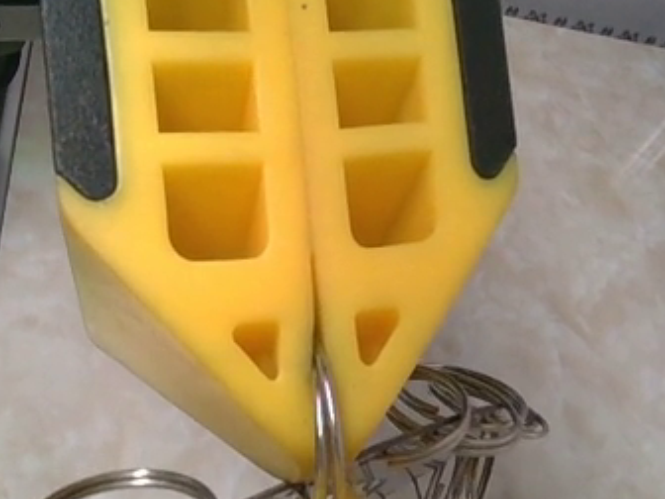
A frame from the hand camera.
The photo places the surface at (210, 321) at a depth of 0.079 metres.
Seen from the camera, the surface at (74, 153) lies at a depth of 0.077 metres.
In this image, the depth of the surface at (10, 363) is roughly 0.377 metres.
